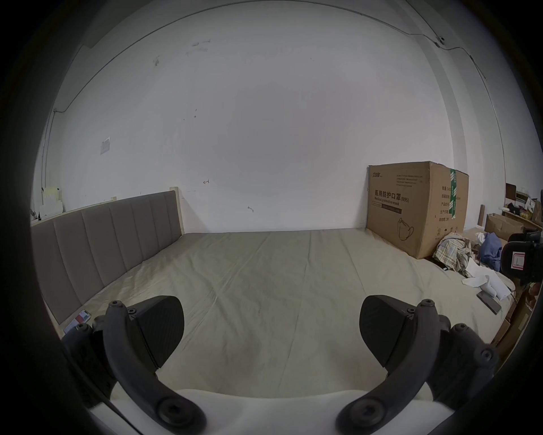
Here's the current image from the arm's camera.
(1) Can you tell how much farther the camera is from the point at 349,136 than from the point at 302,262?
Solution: about 12.7 inches
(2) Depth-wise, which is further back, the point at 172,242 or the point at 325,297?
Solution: the point at 172,242
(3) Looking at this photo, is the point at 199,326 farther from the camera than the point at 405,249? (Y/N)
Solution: N
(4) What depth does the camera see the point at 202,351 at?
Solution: about 10.4 inches
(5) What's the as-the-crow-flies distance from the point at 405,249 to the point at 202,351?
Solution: about 40.2 inches
